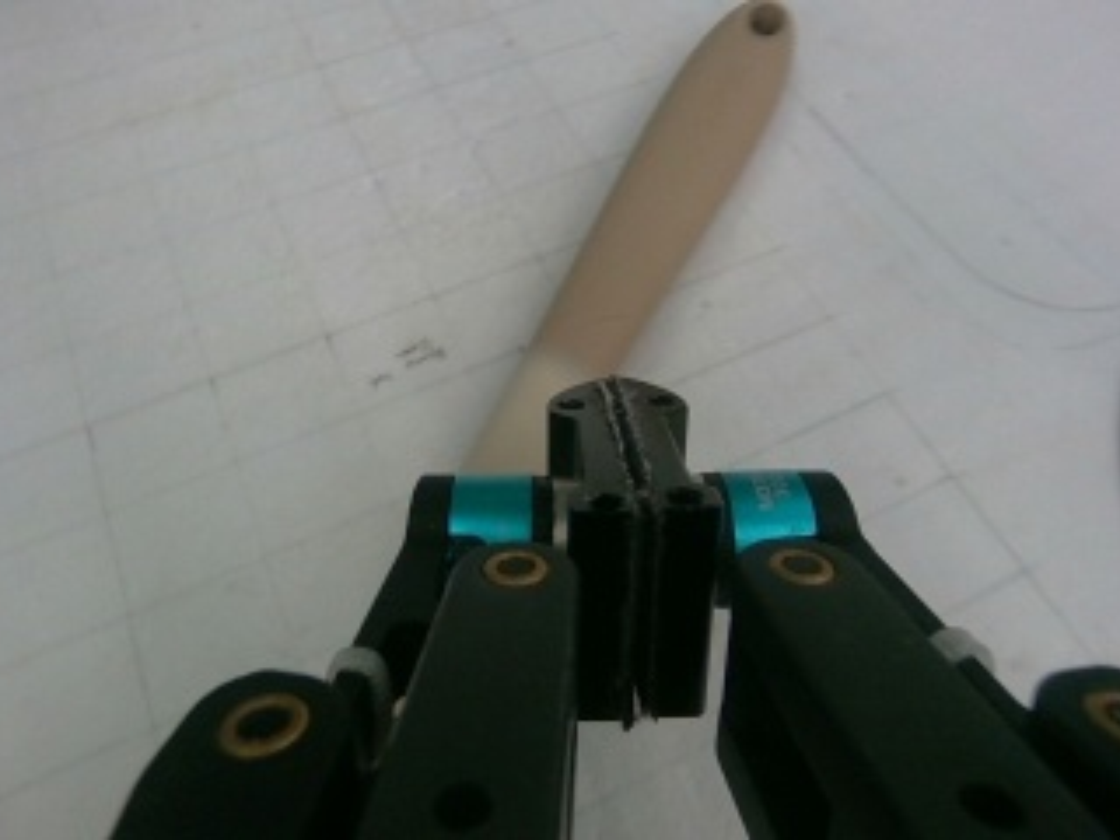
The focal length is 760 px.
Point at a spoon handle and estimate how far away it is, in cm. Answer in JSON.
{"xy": [649, 229], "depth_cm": 16.0}
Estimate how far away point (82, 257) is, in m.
0.162
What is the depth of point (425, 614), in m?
0.070
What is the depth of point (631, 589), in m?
0.074
